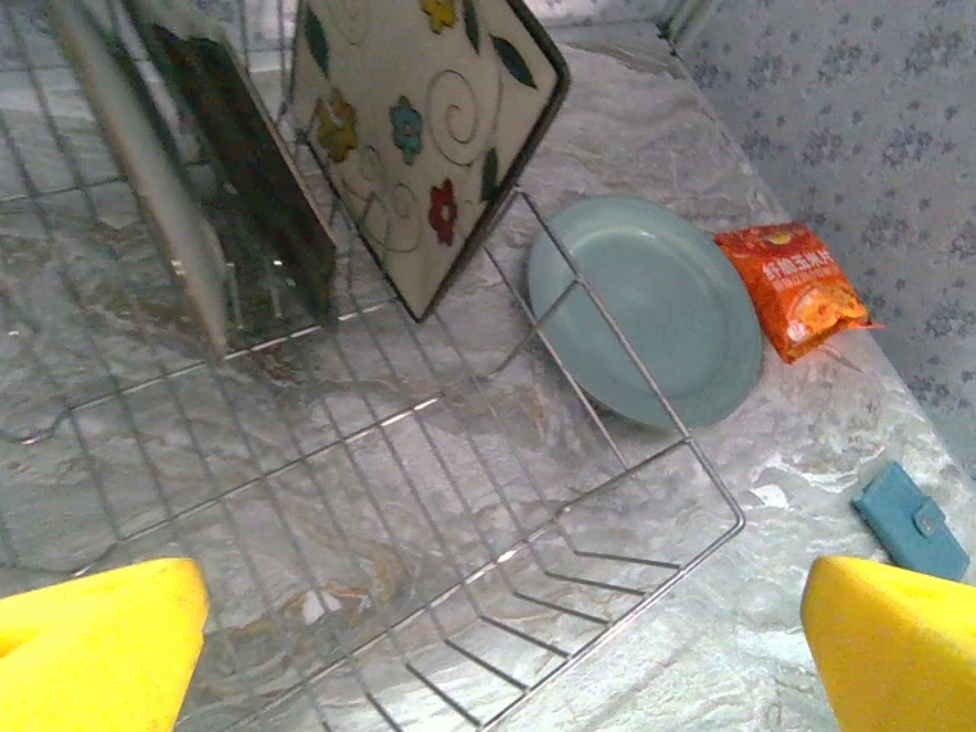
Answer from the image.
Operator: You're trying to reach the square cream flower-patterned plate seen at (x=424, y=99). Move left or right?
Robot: Left.
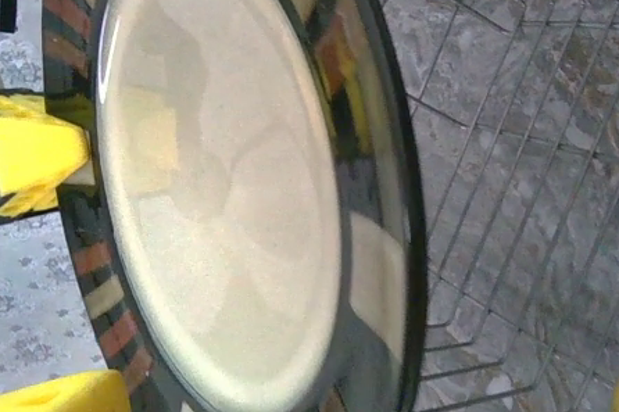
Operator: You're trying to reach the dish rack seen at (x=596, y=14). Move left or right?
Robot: Right.
